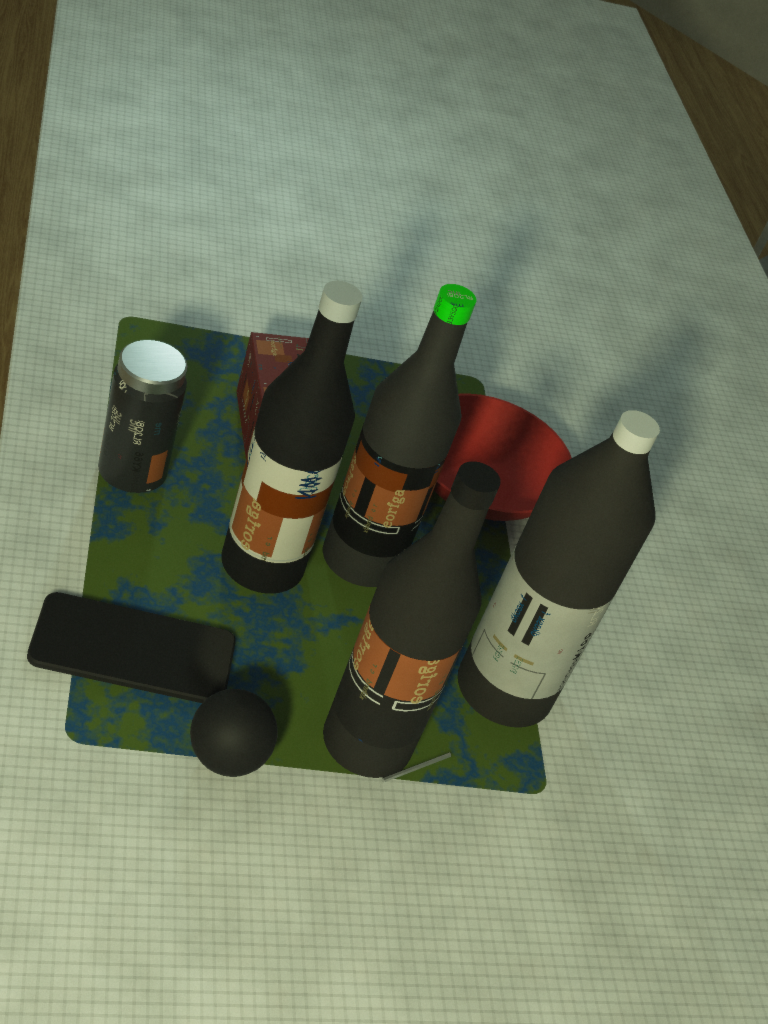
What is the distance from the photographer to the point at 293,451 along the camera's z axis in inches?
44.39

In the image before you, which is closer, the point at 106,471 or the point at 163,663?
the point at 163,663

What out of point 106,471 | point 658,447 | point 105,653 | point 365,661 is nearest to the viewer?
point 365,661

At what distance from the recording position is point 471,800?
1142mm

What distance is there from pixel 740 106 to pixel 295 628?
3.59m

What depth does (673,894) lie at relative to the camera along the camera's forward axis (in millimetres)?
1129

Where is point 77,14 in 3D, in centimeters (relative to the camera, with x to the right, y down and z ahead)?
(-40.8, -66.2, 188.5)

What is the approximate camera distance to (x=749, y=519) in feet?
4.91

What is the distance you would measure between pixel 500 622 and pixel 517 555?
0.06m

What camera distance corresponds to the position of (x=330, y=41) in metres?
2.02

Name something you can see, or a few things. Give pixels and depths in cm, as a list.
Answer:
- bottle (412, 635): 101.5 cm

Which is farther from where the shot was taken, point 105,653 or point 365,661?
point 105,653

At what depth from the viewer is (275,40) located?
1.98m

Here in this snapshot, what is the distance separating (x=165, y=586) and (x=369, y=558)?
0.18 metres

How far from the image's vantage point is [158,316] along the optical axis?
58.15 inches

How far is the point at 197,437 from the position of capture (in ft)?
4.47

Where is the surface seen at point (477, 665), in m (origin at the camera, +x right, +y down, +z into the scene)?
(0.079, 0.129, 1.190)

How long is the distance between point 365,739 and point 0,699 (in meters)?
0.28
